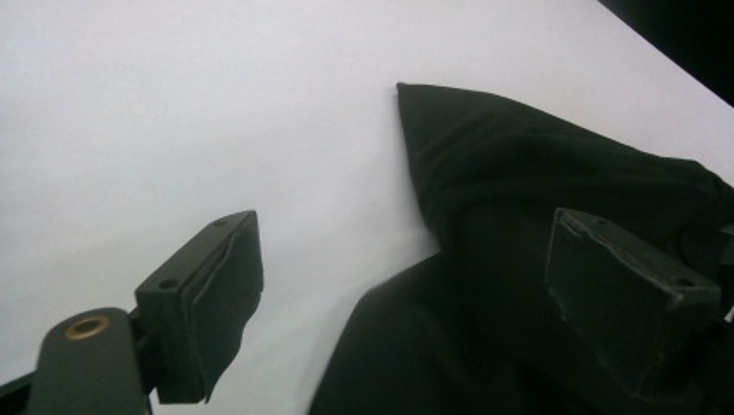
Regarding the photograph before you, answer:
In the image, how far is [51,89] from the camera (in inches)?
7.55

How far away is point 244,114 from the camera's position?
0.707 ft

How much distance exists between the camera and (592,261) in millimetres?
79

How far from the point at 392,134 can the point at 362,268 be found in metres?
0.097

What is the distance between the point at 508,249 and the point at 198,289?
0.487 feet

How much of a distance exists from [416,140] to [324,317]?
4.82 inches

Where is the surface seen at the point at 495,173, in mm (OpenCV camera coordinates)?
(69, -18, 202)

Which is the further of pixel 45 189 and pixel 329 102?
pixel 329 102

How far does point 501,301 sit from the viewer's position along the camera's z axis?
0.170 meters

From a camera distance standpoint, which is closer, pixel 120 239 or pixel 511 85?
pixel 120 239

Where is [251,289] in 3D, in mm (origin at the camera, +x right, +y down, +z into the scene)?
(-28, 20, 91)

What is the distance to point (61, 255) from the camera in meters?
0.150

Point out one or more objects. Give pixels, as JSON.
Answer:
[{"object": "cloth", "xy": [520, 182]}]

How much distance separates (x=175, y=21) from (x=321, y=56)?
9.6 cm

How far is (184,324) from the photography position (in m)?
0.062

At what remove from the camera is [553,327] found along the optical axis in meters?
0.160

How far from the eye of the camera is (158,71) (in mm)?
217

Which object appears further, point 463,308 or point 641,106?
point 641,106
